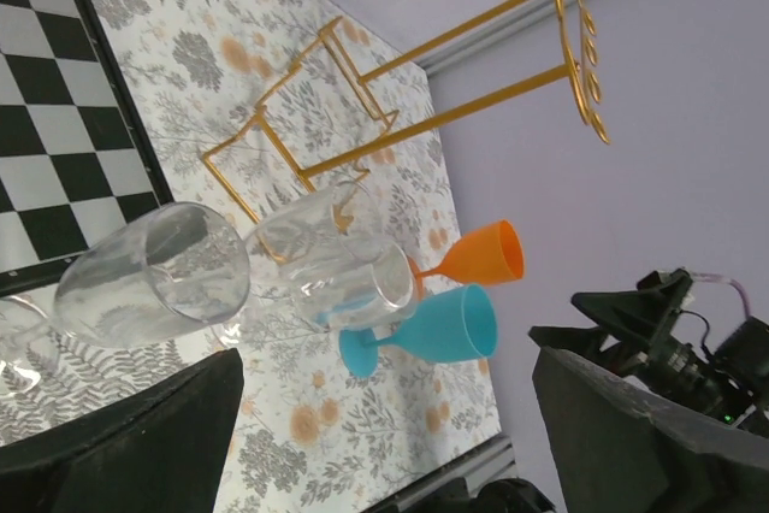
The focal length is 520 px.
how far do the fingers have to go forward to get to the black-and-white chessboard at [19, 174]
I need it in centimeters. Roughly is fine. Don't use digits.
Twenty centimetres
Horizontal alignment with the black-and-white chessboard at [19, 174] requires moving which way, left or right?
Left
